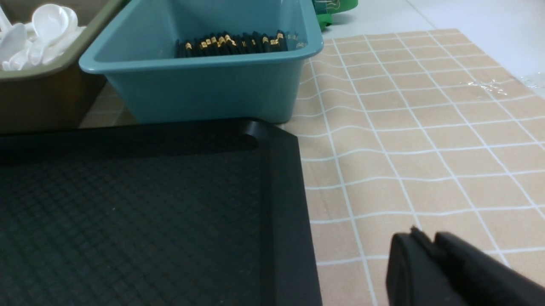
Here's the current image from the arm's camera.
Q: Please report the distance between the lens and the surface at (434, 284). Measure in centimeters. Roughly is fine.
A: 9 centimeters
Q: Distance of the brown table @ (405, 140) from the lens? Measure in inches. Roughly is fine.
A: 15 inches
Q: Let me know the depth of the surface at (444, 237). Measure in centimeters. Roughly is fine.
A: 10 centimeters
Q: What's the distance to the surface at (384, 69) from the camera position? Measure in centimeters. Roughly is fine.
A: 52 centimeters
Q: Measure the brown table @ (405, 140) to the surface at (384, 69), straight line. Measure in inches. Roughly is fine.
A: 7 inches
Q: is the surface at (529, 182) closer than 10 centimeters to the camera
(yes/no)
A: no
